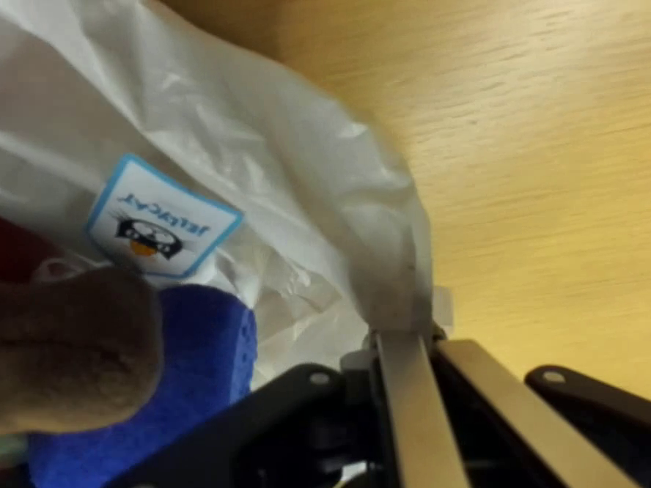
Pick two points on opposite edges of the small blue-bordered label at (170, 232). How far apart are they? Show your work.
Actual span: about 3.3 cm
Edges: (100, 195), (212, 255)
Span in the image = sqrt((212 - 100)^2 + (255 - 195)^2) = 127 px
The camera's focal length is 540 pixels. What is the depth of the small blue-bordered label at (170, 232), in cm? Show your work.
Distance from the camera = focal length * actual span / span in the image = 540 * 3.3 / 127 = 14.0 cm
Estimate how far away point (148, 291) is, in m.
0.138
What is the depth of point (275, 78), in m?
0.120
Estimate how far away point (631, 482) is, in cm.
7.9
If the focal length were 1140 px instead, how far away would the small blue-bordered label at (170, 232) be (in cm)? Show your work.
Distance from the camera = focal length * actual span / span in the image = 1140 * 3.3 / 127 = 29.6 cm
